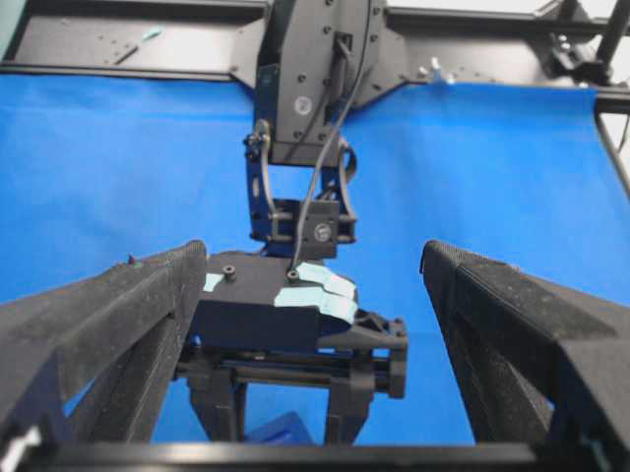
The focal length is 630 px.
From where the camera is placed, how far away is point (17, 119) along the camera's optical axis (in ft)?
2.119

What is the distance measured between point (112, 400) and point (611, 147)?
64.9 cm

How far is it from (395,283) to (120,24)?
505 millimetres

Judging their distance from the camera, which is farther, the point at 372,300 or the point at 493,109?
the point at 493,109

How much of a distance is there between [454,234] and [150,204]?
27.8cm

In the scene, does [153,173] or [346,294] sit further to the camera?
[153,173]

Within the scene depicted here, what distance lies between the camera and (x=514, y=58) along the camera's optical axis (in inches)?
30.03

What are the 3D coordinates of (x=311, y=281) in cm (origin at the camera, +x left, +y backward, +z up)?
(-0.3, -28.2, -2.2)

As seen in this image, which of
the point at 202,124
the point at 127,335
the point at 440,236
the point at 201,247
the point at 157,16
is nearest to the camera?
the point at 127,335

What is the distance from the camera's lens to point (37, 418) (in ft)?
0.295

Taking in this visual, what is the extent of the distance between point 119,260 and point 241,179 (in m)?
0.140

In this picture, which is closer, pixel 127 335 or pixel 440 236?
pixel 127 335

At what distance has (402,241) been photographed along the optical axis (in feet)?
1.823

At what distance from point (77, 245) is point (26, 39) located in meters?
0.353

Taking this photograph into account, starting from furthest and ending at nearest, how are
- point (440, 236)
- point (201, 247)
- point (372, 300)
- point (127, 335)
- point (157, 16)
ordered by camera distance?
point (157, 16) > point (440, 236) > point (372, 300) > point (201, 247) > point (127, 335)

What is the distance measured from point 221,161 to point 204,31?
248 millimetres

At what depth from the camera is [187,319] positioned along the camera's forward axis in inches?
6.05

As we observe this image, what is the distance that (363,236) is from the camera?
1.831ft

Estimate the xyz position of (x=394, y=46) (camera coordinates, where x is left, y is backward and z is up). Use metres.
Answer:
(-0.104, -0.723, 0.214)

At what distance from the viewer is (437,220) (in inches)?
22.60

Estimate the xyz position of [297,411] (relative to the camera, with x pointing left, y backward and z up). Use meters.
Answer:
(0.005, -0.447, -0.128)

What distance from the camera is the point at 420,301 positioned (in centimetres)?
51.4

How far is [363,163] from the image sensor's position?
0.620m
